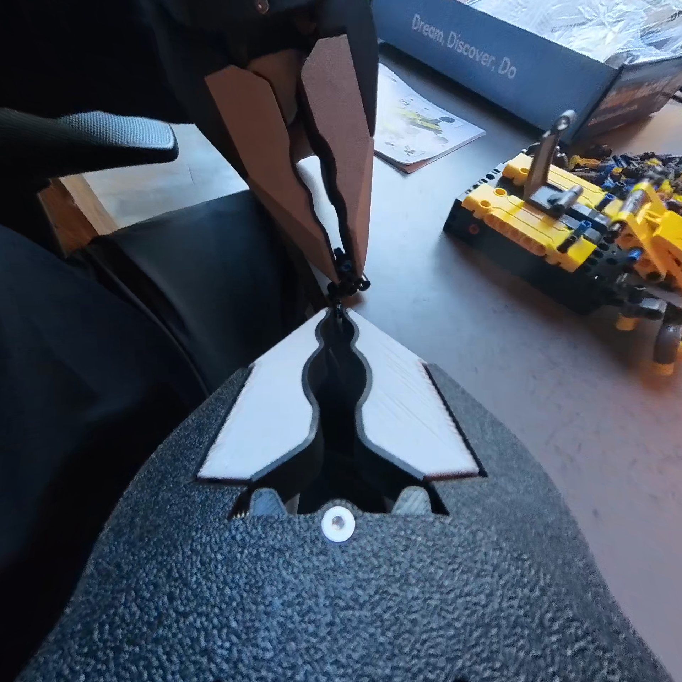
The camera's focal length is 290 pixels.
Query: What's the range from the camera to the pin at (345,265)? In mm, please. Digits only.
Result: 150
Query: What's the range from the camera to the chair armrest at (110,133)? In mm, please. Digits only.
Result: 260
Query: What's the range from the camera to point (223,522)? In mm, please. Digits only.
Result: 55
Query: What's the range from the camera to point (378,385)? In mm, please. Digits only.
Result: 88
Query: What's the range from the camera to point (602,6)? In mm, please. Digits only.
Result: 301
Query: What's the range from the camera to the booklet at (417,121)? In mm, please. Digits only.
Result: 284
